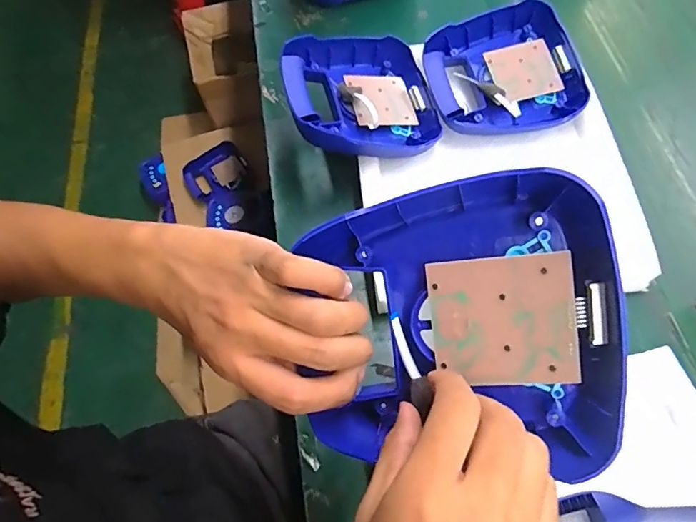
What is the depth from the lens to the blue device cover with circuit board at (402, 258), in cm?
27.4
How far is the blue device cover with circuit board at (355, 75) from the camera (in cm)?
55.3
